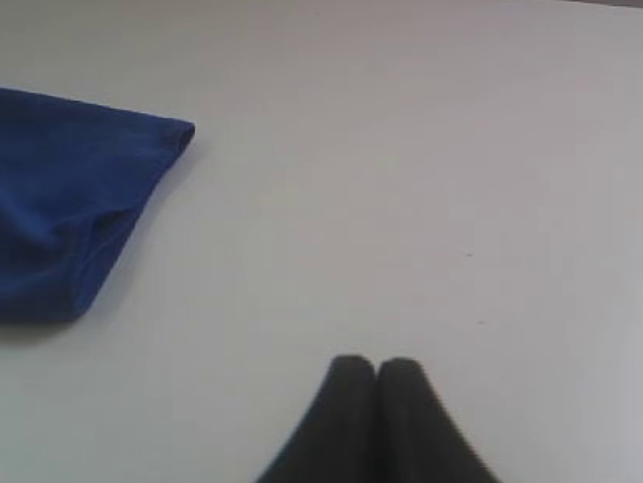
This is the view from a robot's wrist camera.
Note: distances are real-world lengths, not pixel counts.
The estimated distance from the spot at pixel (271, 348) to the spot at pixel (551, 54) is 35.8 cm.
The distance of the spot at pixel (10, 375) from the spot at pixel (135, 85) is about 24.7 cm.
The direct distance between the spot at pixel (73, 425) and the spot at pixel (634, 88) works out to 42.3 cm.
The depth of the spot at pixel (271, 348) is 33.0 cm.
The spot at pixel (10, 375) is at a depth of 31.9 cm.
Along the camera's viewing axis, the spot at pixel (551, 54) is 56.8 cm out.
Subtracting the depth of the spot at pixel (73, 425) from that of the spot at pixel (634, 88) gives 22.8 cm.
